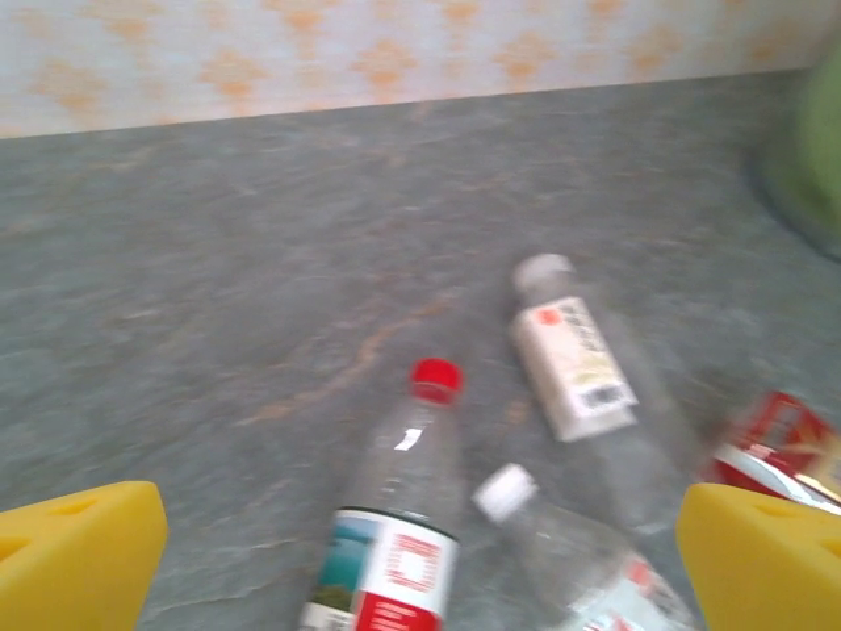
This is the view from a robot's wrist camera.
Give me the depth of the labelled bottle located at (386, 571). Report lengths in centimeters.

24.4 cm

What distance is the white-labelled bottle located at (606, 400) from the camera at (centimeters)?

30.8 cm

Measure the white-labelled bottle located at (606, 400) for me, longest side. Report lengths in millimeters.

191 mm

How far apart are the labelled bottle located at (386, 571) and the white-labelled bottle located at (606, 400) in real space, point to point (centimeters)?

15.9 cm

